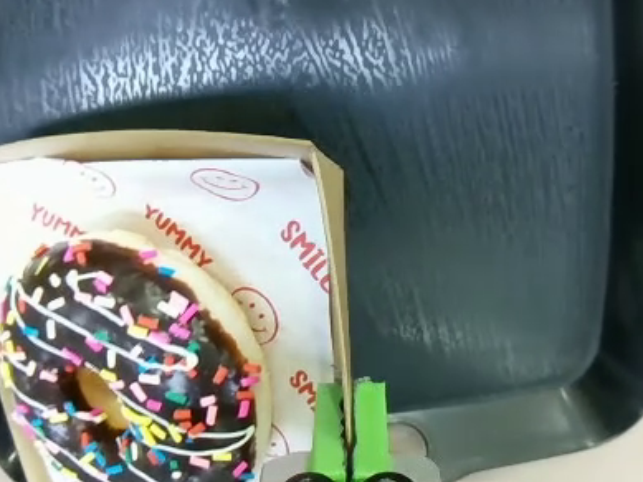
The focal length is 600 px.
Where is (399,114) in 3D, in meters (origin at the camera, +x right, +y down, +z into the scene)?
(0.027, -0.045, 0.207)

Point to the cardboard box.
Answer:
(336, 256)

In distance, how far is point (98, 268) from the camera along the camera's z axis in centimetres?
15.3

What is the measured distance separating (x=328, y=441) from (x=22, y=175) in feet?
0.370

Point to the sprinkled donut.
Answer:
(131, 362)

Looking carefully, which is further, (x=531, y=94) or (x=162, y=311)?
(x=531, y=94)

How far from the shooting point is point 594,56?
203 millimetres

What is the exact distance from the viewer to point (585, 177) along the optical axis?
0.719 feet

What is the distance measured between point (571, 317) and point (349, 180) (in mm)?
114

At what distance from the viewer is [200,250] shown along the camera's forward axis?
156 mm

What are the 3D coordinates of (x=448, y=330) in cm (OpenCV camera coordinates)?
(5.2, 3.6, 23.7)

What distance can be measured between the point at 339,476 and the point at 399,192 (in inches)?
4.94

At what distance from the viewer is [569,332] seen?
24.2 centimetres

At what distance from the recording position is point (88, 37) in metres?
0.191

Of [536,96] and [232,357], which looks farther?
[536,96]

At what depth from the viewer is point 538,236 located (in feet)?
0.742

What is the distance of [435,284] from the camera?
230 millimetres

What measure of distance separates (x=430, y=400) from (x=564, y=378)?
0.063 m

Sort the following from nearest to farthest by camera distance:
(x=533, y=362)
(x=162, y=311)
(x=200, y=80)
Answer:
(x=162, y=311) < (x=200, y=80) < (x=533, y=362)
